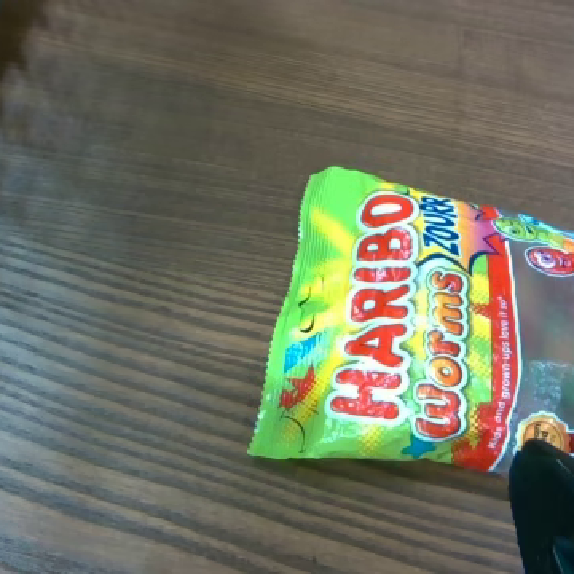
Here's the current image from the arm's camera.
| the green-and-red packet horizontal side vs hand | right |
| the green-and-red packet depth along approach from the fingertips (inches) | 3 |
